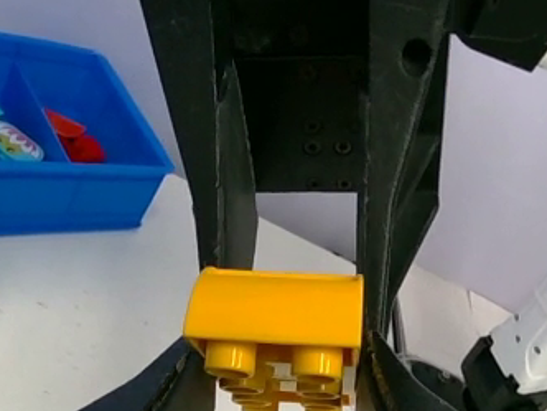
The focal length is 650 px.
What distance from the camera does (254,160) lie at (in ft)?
0.70

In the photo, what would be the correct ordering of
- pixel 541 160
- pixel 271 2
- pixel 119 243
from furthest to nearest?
pixel 541 160
pixel 119 243
pixel 271 2

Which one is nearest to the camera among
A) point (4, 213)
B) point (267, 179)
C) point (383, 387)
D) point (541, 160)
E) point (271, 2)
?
point (383, 387)

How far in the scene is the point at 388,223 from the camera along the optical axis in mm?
157

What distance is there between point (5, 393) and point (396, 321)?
460 mm

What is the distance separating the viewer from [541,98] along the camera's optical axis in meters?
0.74

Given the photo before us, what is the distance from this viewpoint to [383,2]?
0.505ft

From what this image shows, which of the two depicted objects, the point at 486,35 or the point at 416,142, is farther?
the point at 486,35

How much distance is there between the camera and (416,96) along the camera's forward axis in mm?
157

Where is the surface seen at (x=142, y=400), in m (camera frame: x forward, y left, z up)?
(0.098, 0.020, -0.030)

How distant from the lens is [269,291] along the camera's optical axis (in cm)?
11.7

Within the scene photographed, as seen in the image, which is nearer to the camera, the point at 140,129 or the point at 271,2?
the point at 271,2

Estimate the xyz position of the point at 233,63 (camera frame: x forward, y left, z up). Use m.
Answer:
(0.181, 0.011, 0.038)

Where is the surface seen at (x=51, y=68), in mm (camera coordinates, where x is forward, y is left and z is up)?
(707, 233, 143)

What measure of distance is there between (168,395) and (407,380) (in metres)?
0.04

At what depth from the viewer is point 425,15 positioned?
0.504ft

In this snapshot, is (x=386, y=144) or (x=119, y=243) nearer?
(x=386, y=144)

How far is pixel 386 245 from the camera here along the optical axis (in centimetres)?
15.7

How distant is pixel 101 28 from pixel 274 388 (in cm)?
67.0

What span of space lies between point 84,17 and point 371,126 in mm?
642

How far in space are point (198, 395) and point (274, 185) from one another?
4.25 inches

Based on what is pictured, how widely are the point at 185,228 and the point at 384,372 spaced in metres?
0.62

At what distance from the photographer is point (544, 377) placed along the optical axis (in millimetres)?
541
